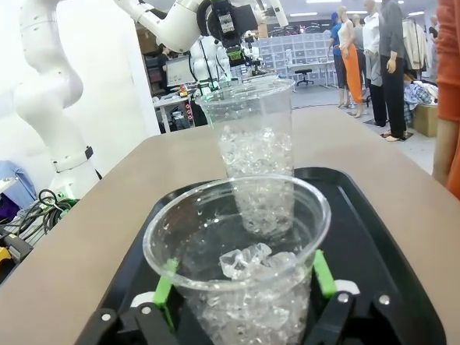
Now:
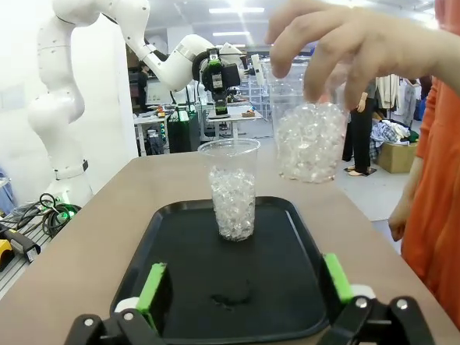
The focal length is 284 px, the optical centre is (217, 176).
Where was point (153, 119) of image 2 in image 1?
[176, 99]
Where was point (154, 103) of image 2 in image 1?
[176, 83]
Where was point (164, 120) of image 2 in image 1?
[187, 99]
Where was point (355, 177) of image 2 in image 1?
[392, 143]
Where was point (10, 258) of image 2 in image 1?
[10, 267]
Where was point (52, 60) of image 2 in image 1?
[36, 39]
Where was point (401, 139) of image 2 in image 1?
[435, 100]
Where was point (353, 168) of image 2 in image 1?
[389, 133]
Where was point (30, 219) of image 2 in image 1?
[32, 220]
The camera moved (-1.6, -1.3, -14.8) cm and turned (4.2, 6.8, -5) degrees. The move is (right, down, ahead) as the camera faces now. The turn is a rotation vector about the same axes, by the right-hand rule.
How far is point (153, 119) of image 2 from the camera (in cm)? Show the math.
In image 1: (176, 99)
Lens distortion: small
With the camera's turn undone = (176, 99) rotated by (-4.2, -6.8, 5) degrees = (148, 115)
Disparity in x = 148 - 153 = -5 px, too small to triangulate
Depth ≈ 281.2 cm
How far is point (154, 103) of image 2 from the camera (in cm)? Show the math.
In image 1: (176, 83)
Lens distortion: small
With the camera's turn undone = (176, 83) rotated by (-4.2, -6.8, 5) degrees = (150, 99)
Disparity in x = 150 - 154 = -4 px, too small to triangulate
Depth ≈ 346.9 cm
